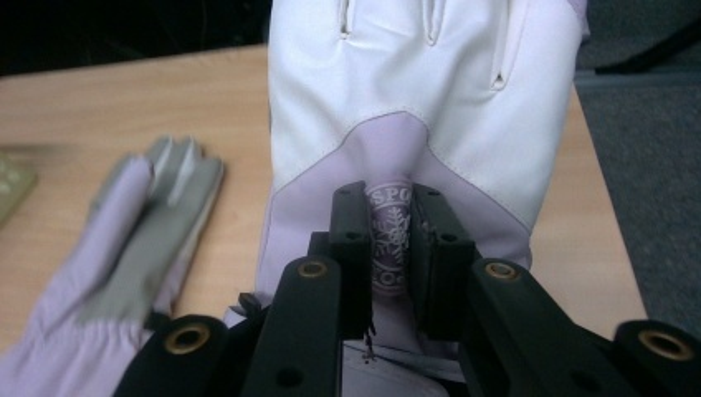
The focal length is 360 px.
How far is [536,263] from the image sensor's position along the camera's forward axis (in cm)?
22.5

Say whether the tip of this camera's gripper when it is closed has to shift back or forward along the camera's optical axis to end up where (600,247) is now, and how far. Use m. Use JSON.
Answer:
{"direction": "forward", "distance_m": 0.110}

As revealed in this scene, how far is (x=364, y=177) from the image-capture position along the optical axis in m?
0.10

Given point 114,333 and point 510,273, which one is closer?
point 510,273

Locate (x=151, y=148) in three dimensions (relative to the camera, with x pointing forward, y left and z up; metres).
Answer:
(0.348, 0.193, 0.049)

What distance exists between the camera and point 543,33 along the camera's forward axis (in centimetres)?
11.0

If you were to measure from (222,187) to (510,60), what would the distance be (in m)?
0.27

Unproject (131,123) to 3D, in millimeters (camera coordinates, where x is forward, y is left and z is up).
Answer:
(415, 254, 87)

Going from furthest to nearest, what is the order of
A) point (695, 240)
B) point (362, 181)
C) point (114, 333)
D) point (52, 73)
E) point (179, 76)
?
point (695, 240)
point (52, 73)
point (179, 76)
point (114, 333)
point (362, 181)

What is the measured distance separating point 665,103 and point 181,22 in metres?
1.72

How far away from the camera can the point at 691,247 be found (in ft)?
2.58

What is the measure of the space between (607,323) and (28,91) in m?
0.72

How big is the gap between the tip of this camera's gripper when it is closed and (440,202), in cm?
2.8

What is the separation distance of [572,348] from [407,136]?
0.06 m

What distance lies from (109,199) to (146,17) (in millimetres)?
1482

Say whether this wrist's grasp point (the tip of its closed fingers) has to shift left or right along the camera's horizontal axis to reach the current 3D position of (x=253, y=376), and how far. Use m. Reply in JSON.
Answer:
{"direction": "left", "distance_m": 0.021}

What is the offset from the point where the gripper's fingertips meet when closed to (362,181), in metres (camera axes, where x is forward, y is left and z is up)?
(-0.013, 0.005, 0.011)

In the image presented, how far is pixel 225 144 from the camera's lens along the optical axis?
1.173 feet

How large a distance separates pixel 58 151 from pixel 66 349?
29.1 centimetres

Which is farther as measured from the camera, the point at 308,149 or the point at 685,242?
the point at 685,242

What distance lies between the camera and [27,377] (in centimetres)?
21.9

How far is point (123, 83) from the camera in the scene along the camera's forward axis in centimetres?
47.2

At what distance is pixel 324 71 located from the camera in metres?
0.11

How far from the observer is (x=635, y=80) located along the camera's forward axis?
1076 mm

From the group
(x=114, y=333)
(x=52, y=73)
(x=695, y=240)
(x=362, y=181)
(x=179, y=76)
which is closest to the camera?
(x=362, y=181)

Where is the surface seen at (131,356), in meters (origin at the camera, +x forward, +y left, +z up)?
(0.220, 0.135, -0.098)

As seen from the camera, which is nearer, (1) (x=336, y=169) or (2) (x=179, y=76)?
(1) (x=336, y=169)
